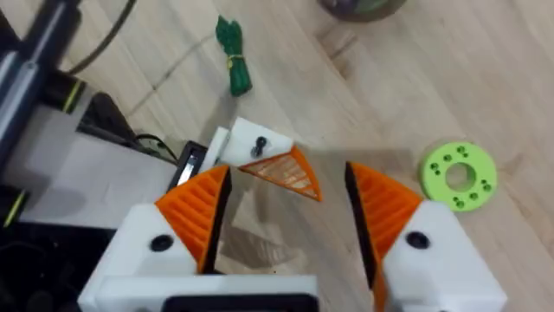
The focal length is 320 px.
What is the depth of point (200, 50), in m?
0.45
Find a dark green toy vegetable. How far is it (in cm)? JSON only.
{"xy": [228, 29], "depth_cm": 42.2}
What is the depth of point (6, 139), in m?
0.15
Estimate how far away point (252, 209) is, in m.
0.45
